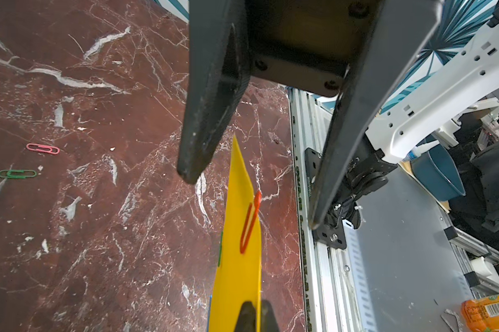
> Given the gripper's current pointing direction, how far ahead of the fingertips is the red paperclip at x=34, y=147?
About 20.1 cm along the axis.
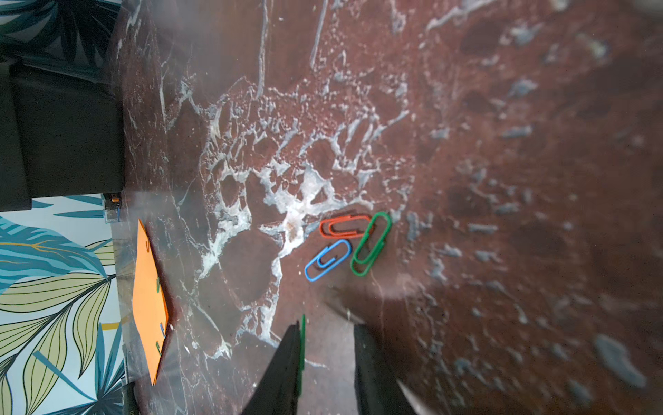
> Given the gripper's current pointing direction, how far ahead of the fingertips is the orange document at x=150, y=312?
About 17.2 cm along the axis.
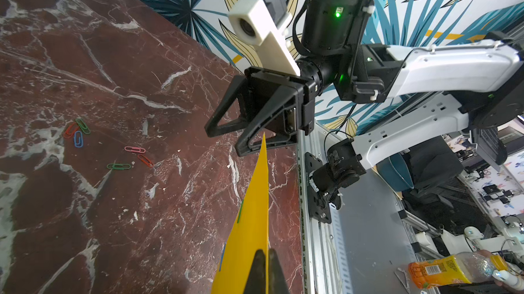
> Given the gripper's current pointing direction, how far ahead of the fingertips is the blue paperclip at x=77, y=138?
About 18.9 cm along the axis.
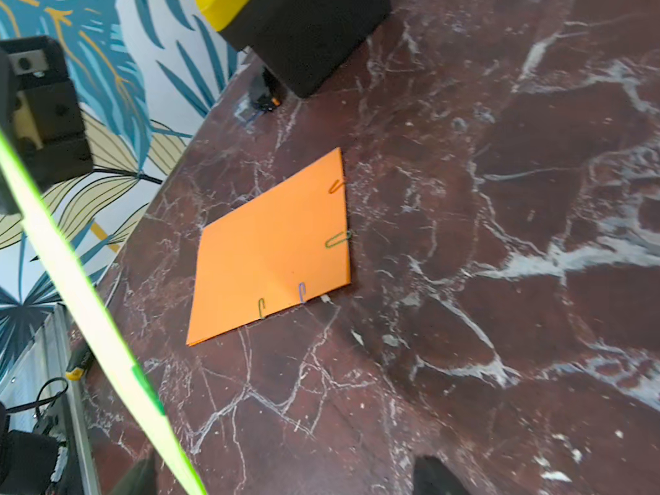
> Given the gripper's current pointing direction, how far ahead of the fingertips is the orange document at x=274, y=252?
About 31.5 cm along the axis.
